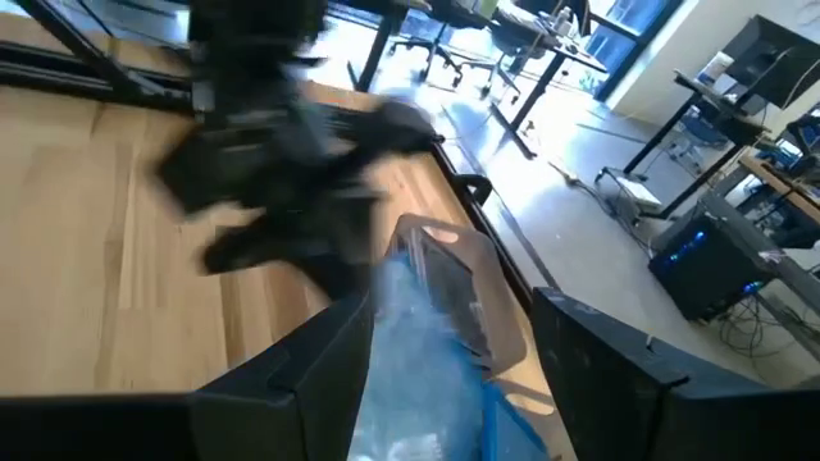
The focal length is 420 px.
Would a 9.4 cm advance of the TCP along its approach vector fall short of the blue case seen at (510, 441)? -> Yes
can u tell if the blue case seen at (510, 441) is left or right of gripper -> Right, no doubt.
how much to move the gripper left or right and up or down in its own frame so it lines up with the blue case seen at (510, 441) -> Shift 7.1 cm right and 24.6 cm down.
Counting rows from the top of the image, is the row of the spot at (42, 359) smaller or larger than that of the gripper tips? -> The row number is larger for the spot at (42, 359).
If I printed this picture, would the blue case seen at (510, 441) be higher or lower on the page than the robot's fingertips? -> The blue case seen at (510, 441) is lower in the picture.
